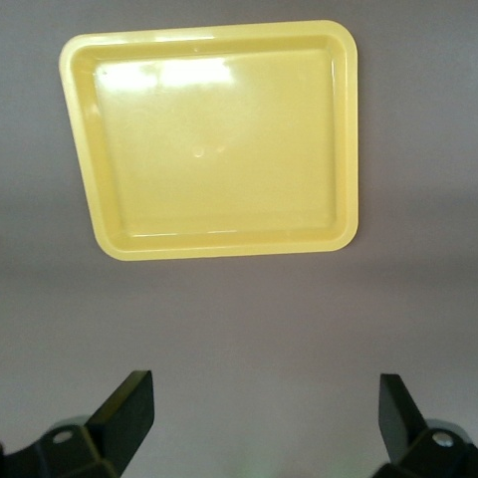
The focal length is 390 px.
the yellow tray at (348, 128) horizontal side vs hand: right
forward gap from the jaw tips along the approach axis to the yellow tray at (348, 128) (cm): 30
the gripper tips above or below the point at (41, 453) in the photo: above
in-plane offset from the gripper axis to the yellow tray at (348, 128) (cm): right 8 and up 16
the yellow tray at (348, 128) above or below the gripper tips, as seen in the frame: above
